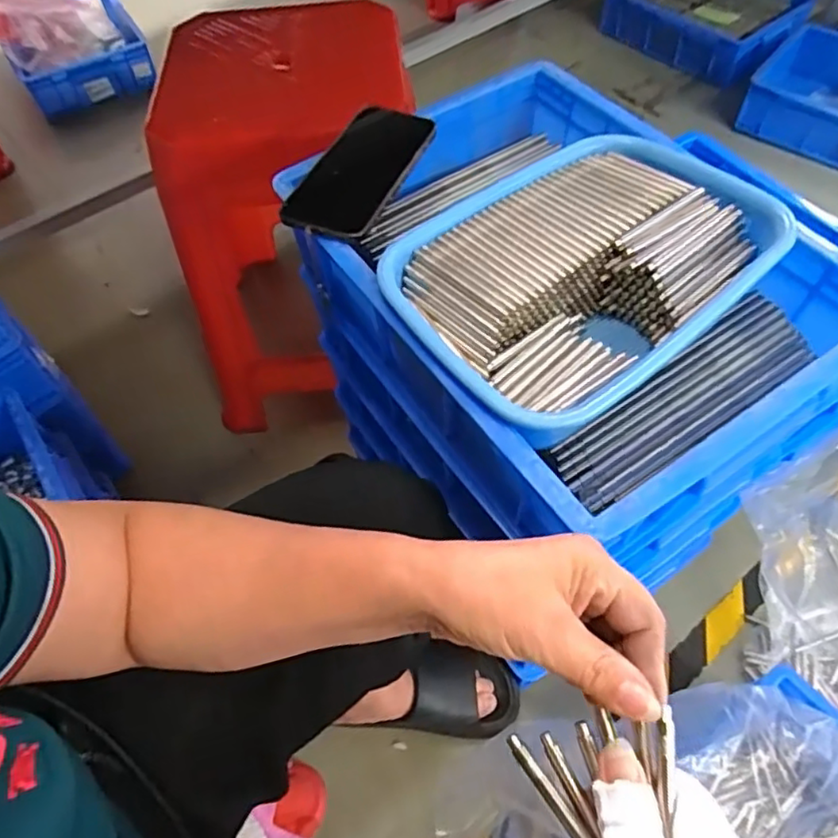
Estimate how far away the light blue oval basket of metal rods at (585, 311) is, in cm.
48.3
